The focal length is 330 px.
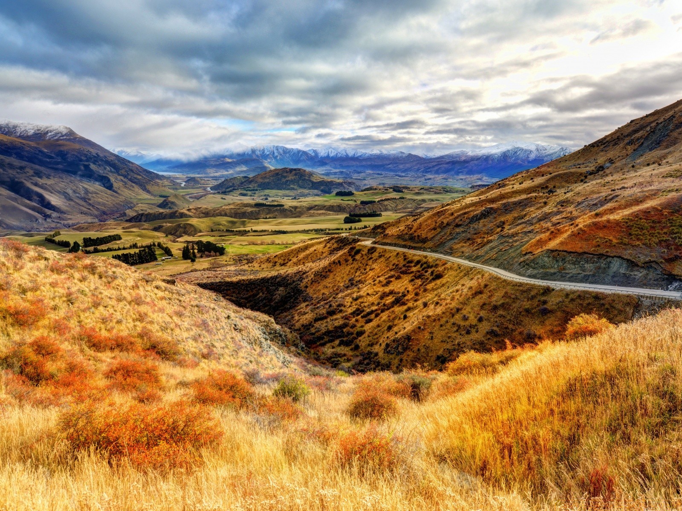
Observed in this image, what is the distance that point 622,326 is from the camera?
35.7 ft

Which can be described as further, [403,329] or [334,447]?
[403,329]

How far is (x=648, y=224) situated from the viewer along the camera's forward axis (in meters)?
34.8

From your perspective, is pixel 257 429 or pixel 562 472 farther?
pixel 257 429

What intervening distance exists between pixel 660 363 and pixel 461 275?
37.6 m

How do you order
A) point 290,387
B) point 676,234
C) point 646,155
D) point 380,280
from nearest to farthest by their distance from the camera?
point 290,387 → point 676,234 → point 380,280 → point 646,155

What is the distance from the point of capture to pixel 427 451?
19.8 ft

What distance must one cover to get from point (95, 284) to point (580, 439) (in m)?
25.1

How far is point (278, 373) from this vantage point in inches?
714

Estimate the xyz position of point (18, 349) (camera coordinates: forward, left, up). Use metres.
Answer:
(10.83, 11.53, -3.38)

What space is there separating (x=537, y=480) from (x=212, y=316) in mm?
27762

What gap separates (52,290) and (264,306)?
48.5 meters

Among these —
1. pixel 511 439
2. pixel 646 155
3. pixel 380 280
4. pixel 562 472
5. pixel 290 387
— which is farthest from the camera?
pixel 646 155

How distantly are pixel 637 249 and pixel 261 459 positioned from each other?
3953cm

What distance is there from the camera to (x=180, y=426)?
6200mm

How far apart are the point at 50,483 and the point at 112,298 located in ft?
64.1

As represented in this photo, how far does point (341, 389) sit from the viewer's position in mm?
16130

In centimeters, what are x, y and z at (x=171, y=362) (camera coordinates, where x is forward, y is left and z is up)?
(1619, 871, -550)

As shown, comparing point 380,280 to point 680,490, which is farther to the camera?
point 380,280

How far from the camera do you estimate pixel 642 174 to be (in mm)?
52485

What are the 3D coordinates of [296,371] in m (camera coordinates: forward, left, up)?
(24.60, 3.44, -8.72)

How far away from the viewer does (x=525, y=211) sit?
55.8 meters

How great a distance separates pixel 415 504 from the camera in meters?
3.90
